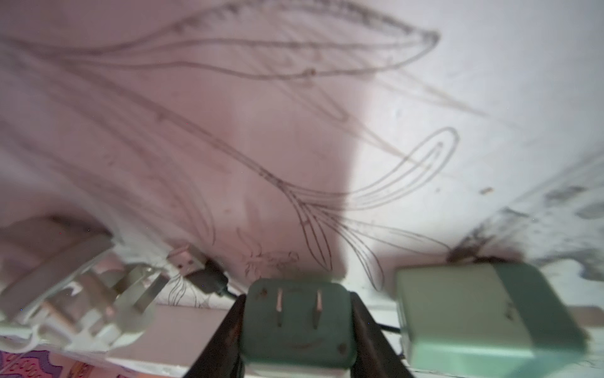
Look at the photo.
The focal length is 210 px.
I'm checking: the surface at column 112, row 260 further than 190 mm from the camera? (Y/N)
N
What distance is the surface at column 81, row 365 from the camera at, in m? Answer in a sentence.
Relative to the camera, the surface at column 81, row 365 sits at a depth of 0.516 m.
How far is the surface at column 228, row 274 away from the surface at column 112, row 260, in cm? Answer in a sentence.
A string stretched from the surface at column 228, row 274 to the surface at column 112, row 260 would measure 6.0 cm.
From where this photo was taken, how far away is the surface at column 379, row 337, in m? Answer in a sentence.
The camera is separated from the surface at column 379, row 337 by 0.070 m.
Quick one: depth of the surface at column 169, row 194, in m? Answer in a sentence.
The depth of the surface at column 169, row 194 is 0.074 m.
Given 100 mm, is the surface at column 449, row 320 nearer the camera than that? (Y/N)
Y
